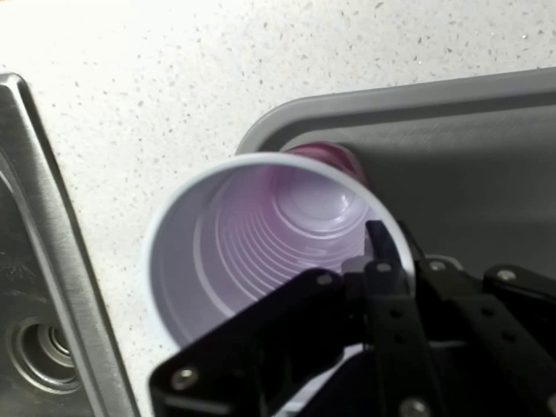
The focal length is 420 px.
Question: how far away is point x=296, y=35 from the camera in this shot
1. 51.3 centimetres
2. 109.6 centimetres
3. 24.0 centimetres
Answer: 3

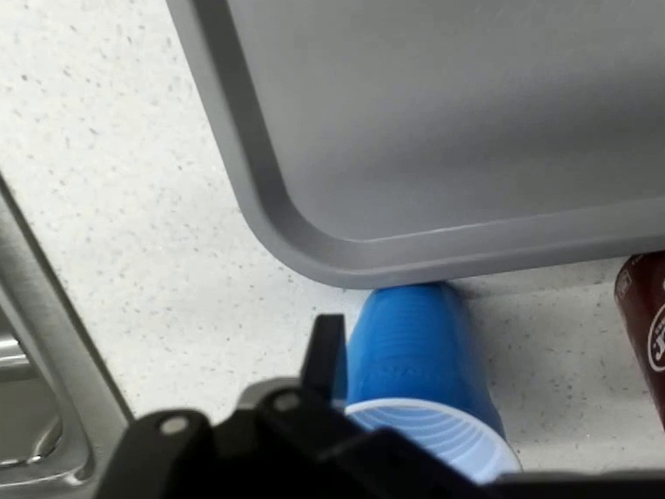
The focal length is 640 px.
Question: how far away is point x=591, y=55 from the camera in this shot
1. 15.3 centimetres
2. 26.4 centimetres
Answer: 2

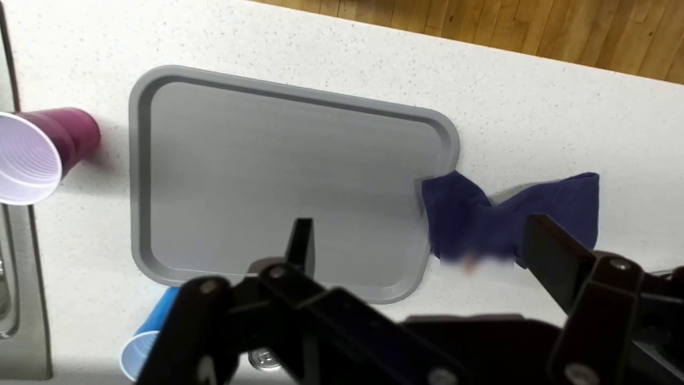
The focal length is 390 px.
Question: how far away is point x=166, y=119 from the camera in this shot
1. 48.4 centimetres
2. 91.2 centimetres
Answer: 1

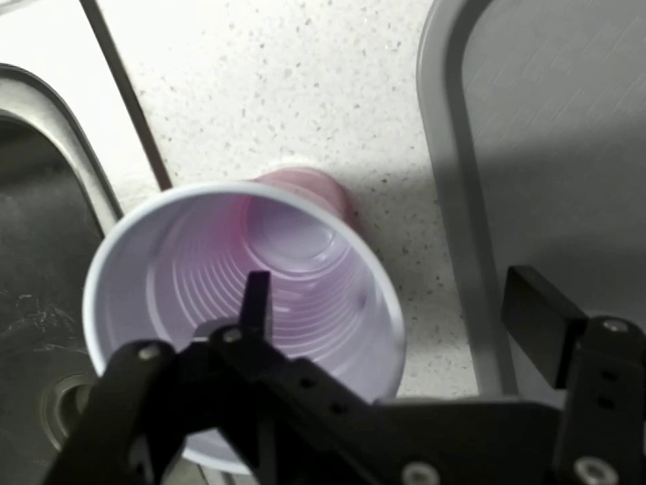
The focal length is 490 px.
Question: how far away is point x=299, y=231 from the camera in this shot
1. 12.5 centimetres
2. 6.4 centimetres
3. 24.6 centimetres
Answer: 3

